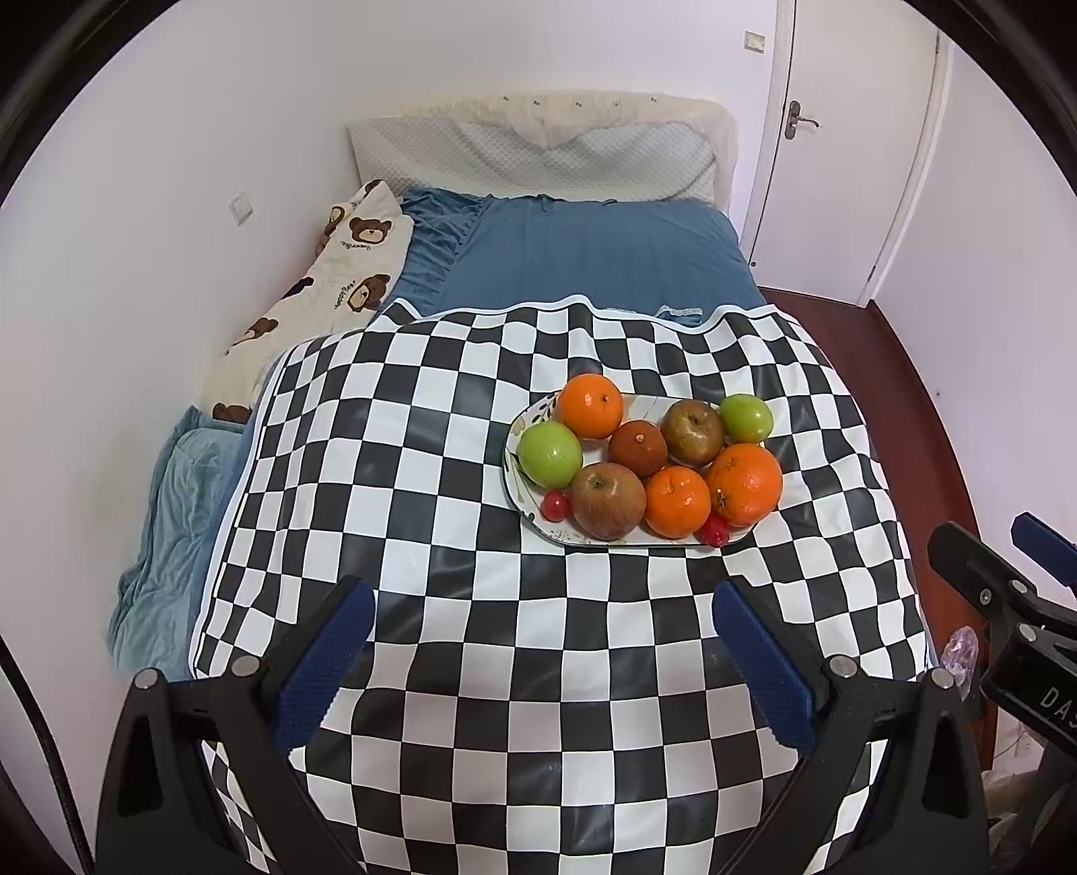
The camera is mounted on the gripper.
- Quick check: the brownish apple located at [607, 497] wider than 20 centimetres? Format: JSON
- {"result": false}
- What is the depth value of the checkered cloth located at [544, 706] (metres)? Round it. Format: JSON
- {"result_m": 0.27}
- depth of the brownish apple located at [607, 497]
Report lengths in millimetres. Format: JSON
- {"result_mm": 324}
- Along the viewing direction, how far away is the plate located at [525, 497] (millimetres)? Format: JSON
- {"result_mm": 372}
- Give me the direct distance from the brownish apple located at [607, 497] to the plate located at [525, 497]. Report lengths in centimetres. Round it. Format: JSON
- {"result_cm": 8}
